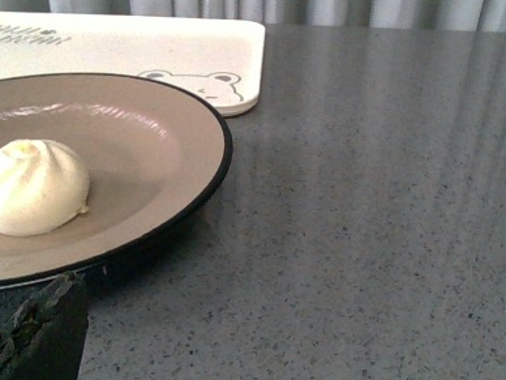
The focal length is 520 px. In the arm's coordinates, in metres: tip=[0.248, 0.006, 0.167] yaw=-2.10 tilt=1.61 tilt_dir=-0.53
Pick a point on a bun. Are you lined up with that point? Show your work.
Bun: at (29, 187)
Spot straight below the gripper: below the picture
Offset right in the picture ≈ -0.113 m
Offset up in the picture ≈ 0.138 m
Picture right, in the arm's axes = (cos(yaw), sin(yaw)) = (cos(-2.10), sin(-2.10)) = (-0.505, -0.863)
Picture up, in the arm's axes = (-sin(yaw), cos(yaw)) = (0.863, -0.505)
Move = offset right × picture right + offset up × picture up = -0.113 × (-0.505, -0.863) + 0.138 × (0.863, -0.505) = (0.176, 0.028) m
Target = tip + move = (0.248, 0.006) + (0.176, 0.028) = (0.424, 0.034) m
Distance to move = √(0.176² + 0.028²) = 0.178 m
Lined up (within 0.02 m)? 0.178 ≥ 0.02, so no
